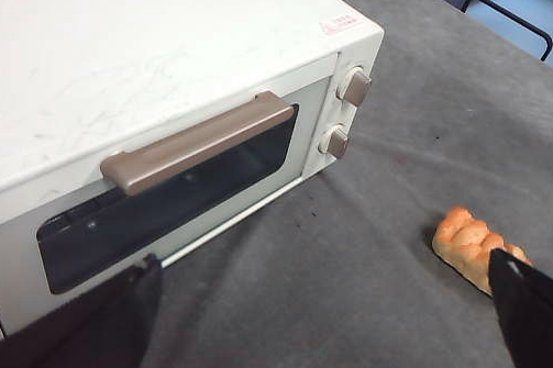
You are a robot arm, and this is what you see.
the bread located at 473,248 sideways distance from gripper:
right by 150 mm
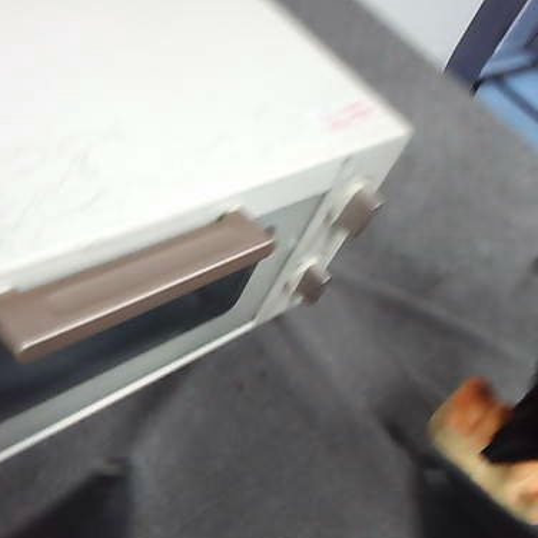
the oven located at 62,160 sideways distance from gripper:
left by 91 mm
